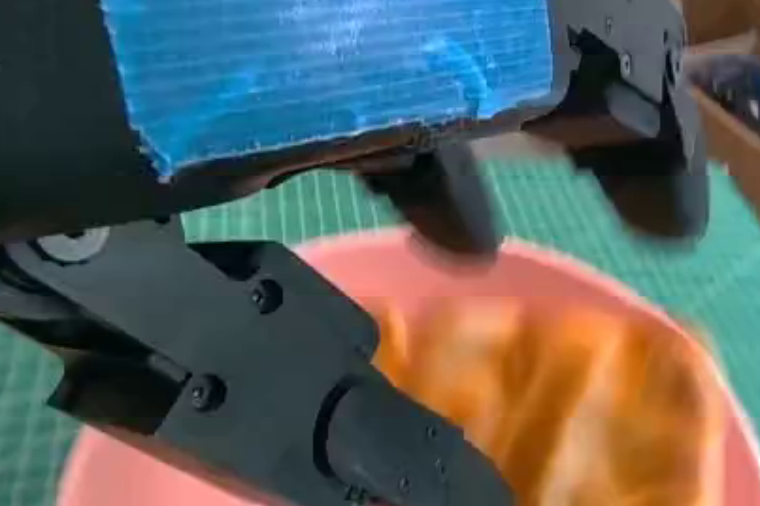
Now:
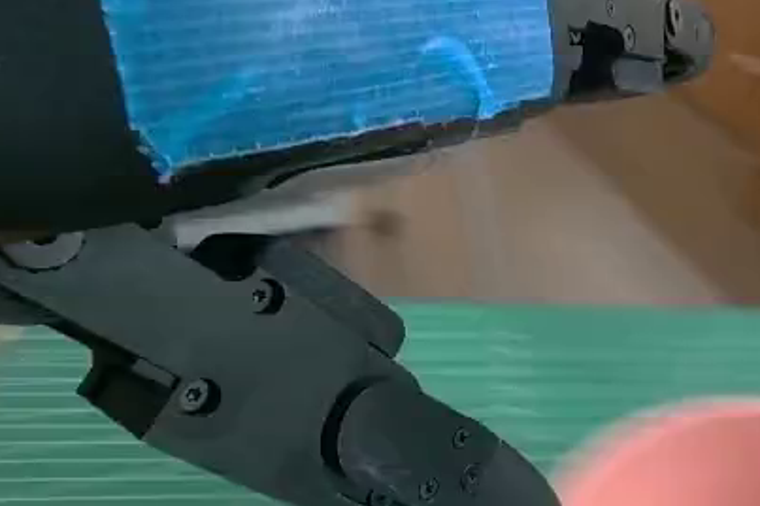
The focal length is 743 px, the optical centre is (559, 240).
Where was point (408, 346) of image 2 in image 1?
hidden
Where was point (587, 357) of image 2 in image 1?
[333, 206]
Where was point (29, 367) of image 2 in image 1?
out of view
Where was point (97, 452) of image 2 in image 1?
out of view
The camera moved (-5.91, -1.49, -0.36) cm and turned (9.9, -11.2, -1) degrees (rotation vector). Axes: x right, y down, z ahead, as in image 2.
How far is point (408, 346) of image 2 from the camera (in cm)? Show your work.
Match in image 1: hidden, so can't triangulate
Depth ~ 41.0 cm
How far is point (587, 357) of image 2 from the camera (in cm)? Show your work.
Match in image 1: (333, 206)
Lens distortion: small
Corrected for the turn = (333, 206) rotated by (-9.9, 11.2, 1) degrees = (483, 332)
Parallax in x = 483 - 587 = -104 px
Pixels from centre = 483 - 559 = -76 px
Depth = (focal length * move right - pixels from centre * move ahead) / parallax = (743 * (-5.91) - (-76) * (-0.36)) / (-104) = (-4391.13 - 27.36) / (-104) = -4418.49 / (-104) = 42.5 cm
